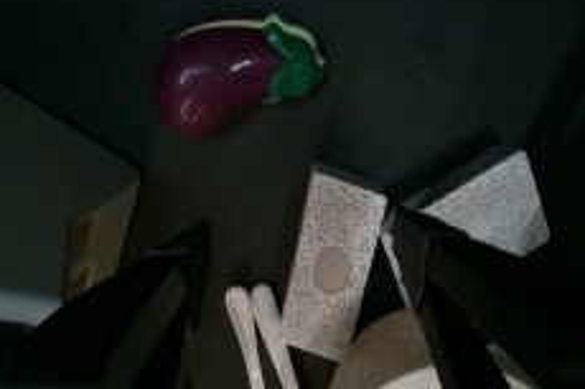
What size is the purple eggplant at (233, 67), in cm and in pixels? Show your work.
Physical span ≈ 7.4 cm
Edge pixels: (156, 99), (311, 36)
Span in the image = √((311 - 156)² + (99 - 36)²) = 167 px
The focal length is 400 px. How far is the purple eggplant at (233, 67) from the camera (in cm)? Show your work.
Depth = focal length × physical span / span in the image = 400 × 7.4 / 167 = 17.7 cm
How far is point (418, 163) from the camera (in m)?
0.204
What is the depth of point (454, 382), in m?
0.108
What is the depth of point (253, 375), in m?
0.232
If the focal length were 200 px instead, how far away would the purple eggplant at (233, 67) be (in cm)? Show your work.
Depth = focal length × physical span / span in the image = 200 × 7.4 / 167 = 8.9 cm
